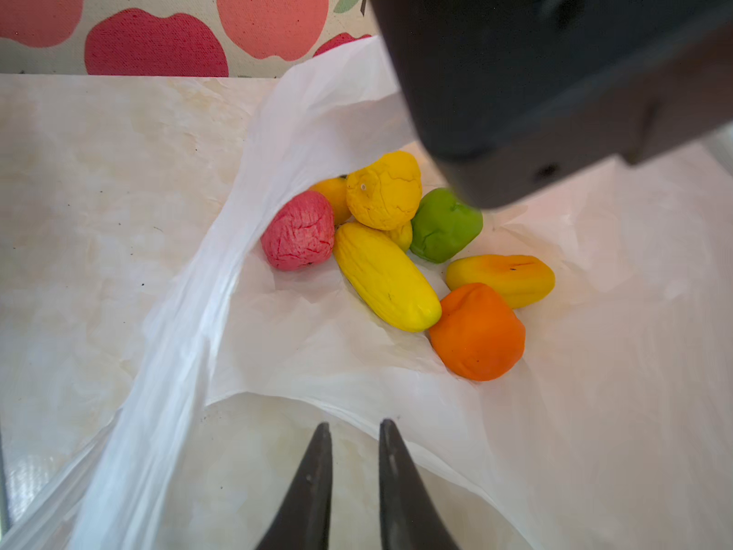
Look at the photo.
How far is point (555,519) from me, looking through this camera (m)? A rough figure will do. Depth: 0.25 metres.
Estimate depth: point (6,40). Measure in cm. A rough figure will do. It's 33 centimetres away.
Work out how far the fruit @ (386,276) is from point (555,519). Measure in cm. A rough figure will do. Estimated: 22 centimetres.
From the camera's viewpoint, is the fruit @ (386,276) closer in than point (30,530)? no
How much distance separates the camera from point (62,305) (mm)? 209 millimetres.
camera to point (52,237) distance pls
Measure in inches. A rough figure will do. Somewhere near 9 inches.
